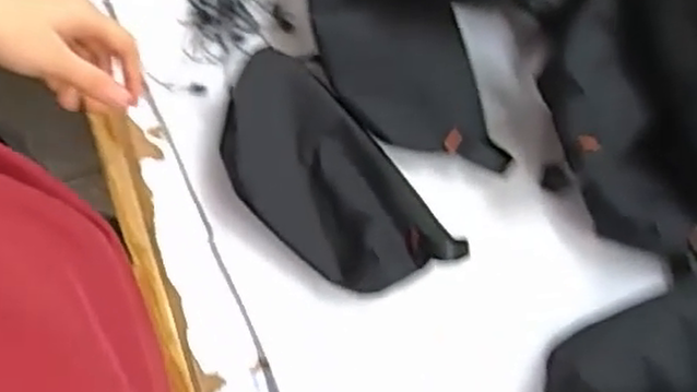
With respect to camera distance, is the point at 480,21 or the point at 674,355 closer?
the point at 674,355

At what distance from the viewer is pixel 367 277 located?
539 mm

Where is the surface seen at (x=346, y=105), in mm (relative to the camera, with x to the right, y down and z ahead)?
(-1, -64, 555)

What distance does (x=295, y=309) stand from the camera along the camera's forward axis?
56.3 cm

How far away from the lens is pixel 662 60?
1.708 ft

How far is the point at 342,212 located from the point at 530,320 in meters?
0.154

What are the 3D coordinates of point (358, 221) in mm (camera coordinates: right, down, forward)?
(7, 17, 533)

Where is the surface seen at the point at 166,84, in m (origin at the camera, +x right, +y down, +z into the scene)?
(-0.133, -0.082, 0.577)

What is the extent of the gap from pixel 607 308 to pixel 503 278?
7.4 cm

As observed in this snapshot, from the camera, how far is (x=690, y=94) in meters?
0.537

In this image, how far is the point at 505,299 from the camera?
1.845ft

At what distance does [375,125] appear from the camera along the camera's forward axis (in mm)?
559

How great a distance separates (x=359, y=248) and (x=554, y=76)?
17.3cm

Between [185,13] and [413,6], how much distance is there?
17.0 cm

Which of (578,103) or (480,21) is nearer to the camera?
(578,103)

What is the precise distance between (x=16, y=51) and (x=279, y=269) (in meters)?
0.227

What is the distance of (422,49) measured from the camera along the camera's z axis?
0.566 meters

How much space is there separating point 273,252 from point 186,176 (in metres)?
0.086

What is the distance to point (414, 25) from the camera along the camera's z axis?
564 millimetres

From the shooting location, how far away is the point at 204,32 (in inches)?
22.86
